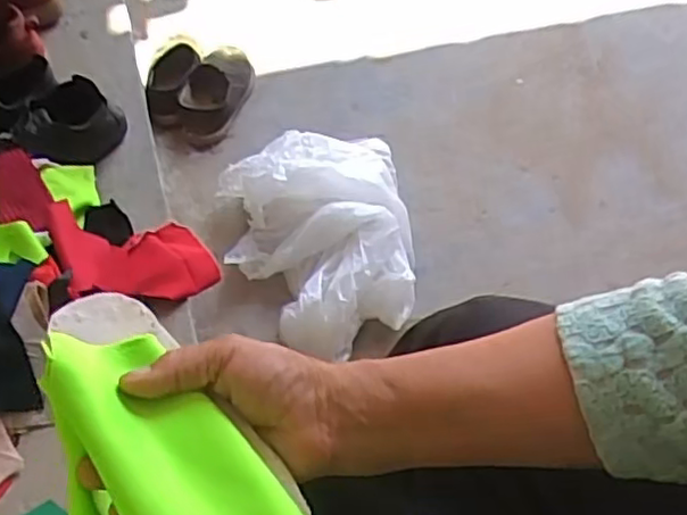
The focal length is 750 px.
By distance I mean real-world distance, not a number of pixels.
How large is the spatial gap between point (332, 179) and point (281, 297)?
179 mm

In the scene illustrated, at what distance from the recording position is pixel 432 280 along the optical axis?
105.7 cm

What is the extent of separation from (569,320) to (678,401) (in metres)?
0.060

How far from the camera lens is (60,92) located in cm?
106.7

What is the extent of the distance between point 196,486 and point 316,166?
0.748m

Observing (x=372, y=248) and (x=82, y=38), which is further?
(x=82, y=38)

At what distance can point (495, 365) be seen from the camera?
37.9 cm

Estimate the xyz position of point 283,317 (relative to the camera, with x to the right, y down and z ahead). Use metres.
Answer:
(-0.076, 0.076, 0.944)

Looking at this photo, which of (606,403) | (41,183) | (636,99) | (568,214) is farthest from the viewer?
(636,99)

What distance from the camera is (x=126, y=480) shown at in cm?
33.3

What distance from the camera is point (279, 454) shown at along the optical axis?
14.74 inches

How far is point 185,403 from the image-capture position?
1.219 ft

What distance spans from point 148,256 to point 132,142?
0.789 ft

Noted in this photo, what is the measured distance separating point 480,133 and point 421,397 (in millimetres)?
973

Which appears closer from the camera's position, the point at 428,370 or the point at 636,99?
the point at 428,370

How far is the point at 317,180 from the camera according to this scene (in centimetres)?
104.5

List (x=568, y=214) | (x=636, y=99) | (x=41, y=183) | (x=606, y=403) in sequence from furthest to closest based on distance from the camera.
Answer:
(x=636, y=99) > (x=568, y=214) > (x=41, y=183) > (x=606, y=403)

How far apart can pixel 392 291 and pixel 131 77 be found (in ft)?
2.060

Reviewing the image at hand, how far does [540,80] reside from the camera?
1436 millimetres

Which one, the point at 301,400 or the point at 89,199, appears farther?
the point at 89,199

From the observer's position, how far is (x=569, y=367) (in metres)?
0.366

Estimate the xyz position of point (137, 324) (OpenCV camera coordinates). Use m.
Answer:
(-0.112, 0.036, 0.402)

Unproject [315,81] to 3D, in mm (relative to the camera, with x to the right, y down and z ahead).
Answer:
(-52, -325, 1385)
